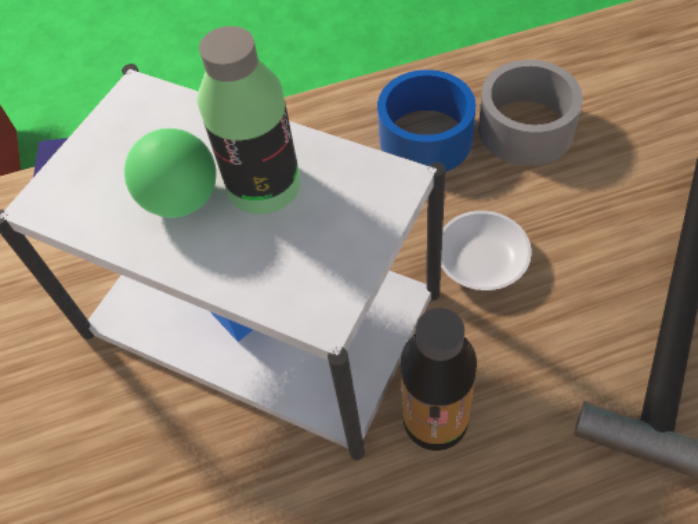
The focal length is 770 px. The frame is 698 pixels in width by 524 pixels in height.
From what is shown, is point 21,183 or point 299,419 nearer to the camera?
point 299,419

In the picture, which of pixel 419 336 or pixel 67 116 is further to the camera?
pixel 67 116

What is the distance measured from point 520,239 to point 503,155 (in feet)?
0.336

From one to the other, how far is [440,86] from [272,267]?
0.338 metres

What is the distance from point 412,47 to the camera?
2.088m

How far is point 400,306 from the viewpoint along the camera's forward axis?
642 millimetres

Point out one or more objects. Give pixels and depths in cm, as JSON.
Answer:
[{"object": "bowl", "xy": [484, 250], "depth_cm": 67.5}, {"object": "ball", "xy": [170, 173], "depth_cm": 46.7}, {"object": "bottle", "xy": [437, 380], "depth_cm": 49.2}]

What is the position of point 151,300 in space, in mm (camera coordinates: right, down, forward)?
(-167, 33, 663)

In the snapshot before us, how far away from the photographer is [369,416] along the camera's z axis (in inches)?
23.34

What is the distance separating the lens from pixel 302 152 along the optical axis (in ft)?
1.750

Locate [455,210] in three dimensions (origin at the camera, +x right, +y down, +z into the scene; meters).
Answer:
(0.098, -0.047, 0.705)

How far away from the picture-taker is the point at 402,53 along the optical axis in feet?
6.820

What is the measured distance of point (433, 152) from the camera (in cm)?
70.2

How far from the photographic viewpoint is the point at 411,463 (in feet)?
1.916

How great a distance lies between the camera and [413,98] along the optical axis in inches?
29.85

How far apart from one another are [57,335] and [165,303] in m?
0.096

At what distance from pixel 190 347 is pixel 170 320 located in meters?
0.033
